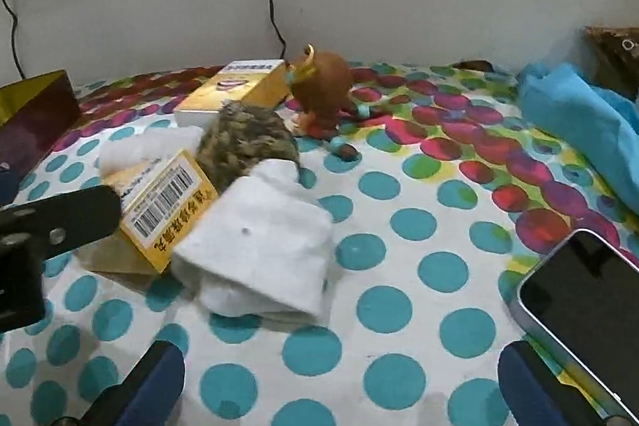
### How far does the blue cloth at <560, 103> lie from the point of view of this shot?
231 mm

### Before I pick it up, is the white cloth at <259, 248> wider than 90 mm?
no

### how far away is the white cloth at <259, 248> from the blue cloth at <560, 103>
227 mm

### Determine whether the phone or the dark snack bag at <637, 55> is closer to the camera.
the phone

